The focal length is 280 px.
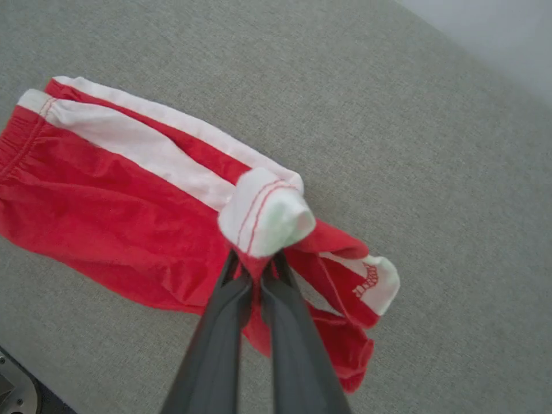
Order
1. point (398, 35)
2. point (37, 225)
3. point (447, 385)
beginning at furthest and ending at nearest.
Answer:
1. point (398, 35)
2. point (447, 385)
3. point (37, 225)

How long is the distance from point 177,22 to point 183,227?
0.196m

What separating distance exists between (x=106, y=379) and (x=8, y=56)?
0.936ft

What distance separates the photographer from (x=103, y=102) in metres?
0.202

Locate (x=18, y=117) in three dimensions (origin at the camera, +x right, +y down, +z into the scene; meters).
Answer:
(-0.182, -0.064, 0.183)

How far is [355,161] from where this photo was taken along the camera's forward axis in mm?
248

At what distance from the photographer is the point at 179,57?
24.4 cm

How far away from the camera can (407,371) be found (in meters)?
0.220

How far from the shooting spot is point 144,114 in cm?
20.7

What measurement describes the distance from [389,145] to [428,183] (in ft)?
0.157

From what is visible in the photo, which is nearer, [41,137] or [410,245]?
[41,137]

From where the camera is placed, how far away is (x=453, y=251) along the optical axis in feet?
0.809

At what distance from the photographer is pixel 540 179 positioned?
0.286 meters

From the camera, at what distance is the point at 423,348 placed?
8.86 inches

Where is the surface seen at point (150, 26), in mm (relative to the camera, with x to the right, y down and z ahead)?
(-114, -165, 248)

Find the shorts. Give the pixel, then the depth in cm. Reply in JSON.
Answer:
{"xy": [108, 202], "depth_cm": 19.1}

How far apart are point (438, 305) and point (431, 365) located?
0.153 ft

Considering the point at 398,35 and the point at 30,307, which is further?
the point at 398,35
